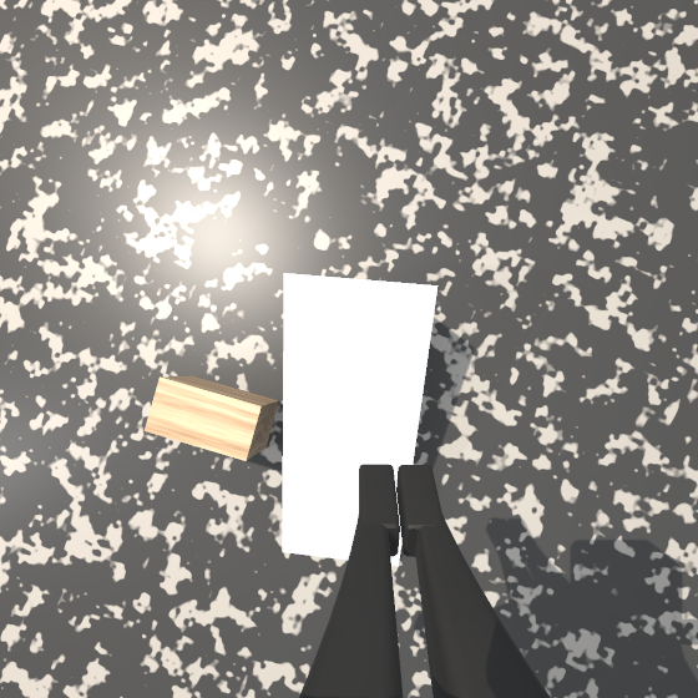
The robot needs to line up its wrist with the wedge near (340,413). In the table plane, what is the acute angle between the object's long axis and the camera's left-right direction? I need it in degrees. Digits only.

85

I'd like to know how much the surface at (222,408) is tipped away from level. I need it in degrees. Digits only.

0

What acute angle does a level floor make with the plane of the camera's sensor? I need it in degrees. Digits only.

4

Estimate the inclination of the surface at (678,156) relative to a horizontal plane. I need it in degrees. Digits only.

0

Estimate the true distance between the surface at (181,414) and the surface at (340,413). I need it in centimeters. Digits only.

7.2

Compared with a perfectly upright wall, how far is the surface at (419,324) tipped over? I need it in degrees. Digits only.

65

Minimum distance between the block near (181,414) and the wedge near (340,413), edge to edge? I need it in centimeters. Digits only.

1.0

